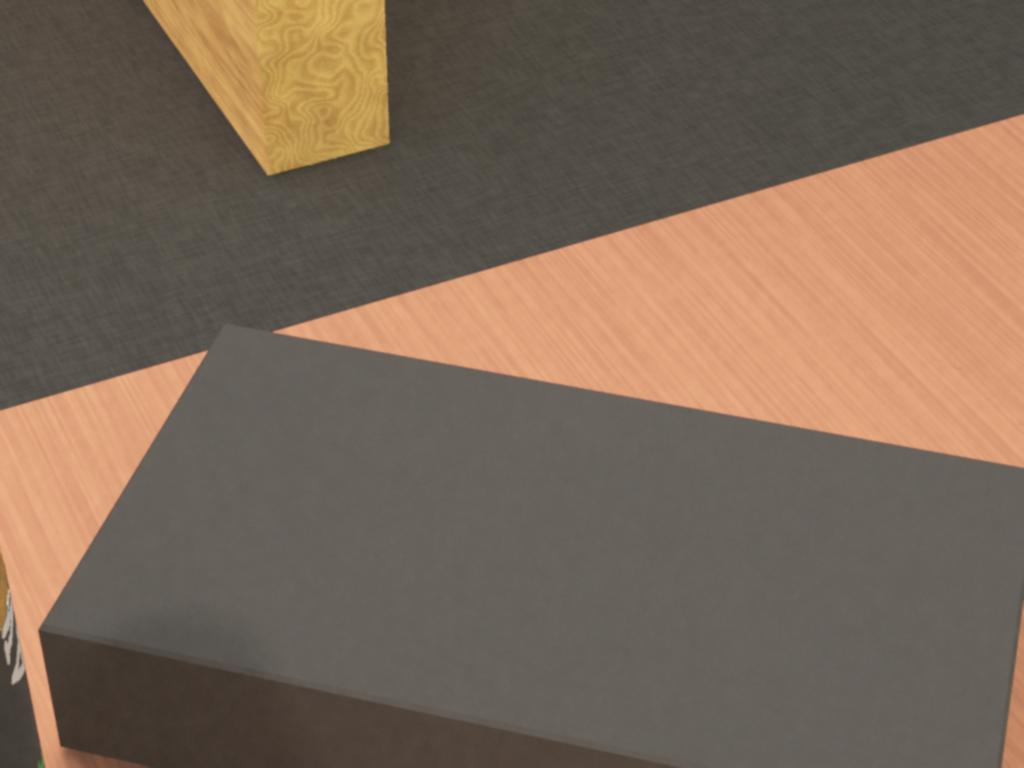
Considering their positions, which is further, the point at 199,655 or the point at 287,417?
the point at 287,417

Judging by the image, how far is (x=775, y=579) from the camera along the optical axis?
37.8 cm

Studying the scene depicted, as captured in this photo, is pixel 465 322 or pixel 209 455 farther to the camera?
pixel 465 322

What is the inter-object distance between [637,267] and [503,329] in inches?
1.51

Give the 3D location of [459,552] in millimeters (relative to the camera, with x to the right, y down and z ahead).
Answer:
(-9, 30, 383)

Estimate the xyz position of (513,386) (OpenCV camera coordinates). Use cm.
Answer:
(0.0, 0.0, 41.8)

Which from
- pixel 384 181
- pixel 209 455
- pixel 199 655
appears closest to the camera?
pixel 199 655

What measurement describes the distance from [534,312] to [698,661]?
14.0cm

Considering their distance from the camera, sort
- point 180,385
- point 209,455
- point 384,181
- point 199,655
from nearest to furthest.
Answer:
point 199,655
point 209,455
point 180,385
point 384,181

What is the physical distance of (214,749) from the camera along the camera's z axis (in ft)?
1.24

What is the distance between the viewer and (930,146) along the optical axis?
0.54 m

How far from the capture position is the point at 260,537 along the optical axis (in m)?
0.39

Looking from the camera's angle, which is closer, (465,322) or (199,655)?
(199,655)

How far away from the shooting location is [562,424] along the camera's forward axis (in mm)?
409

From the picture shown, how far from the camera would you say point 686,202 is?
179.8 centimetres

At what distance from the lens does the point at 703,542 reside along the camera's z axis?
1.264 ft

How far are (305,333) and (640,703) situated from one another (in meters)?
0.15

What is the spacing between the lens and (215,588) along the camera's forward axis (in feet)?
1.23

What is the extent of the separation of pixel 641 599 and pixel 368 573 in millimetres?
47

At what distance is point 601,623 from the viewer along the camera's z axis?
0.37 meters

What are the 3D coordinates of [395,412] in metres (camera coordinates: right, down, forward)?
(-0.022, 0.005, 0.412)

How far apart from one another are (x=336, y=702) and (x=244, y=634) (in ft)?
0.07

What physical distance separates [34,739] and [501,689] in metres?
0.09
